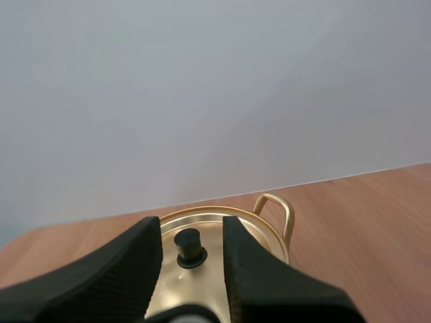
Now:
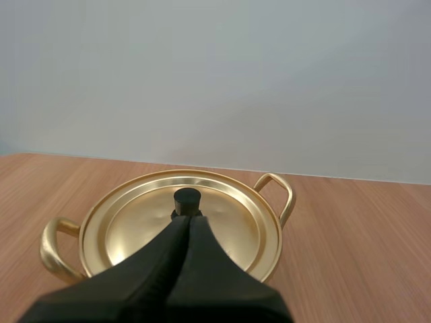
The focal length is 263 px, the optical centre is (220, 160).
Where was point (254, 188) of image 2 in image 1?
[254, 211]
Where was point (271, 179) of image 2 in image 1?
[266, 199]
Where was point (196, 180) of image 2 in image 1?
[194, 218]
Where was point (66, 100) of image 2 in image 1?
[64, 170]
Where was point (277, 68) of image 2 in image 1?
[250, 92]
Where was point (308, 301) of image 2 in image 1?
hidden
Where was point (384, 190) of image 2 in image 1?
[389, 178]
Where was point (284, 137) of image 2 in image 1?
[276, 153]
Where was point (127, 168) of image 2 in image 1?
[134, 220]
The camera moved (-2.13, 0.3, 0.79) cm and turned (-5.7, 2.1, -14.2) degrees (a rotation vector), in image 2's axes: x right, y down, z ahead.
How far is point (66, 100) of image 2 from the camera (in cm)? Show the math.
In image 1: (64, 170)
Lens distortion: small
Without the rotation = (64, 170) rotated by (5.7, -2.1, 14.2) degrees = (55, 103)
Shift in x = 55 - 66 = -11 px
Pixels from centre = 55 - 220 = -165 px
Depth = (focal length · move right - pixels from centre · move ahead) / shift = (263 · (-2.13) - (-165) · 0.79) / (-11) = (-560.19 - (-130.35)) / (-11) = -429.84 / (-11) = 39.1 cm
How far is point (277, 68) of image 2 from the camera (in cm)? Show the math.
In image 1: (250, 92)
Lens distortion: small
Without the rotation = (250, 92) rotated by (5.7, -2.1, 14.2) degrees = (261, 73)
Shift in x = 261 - 277 = -16 px
Pixels from centre = 261 - 220 = 41 px
Depth = (focal length · move right - pixels from centre · move ahead) / shift = (263 · (-2.13) - 41 · 0.79) / (-16) = (-560.19 - 32.39) / (-16) = -592.58 / (-16) = 37.0 cm
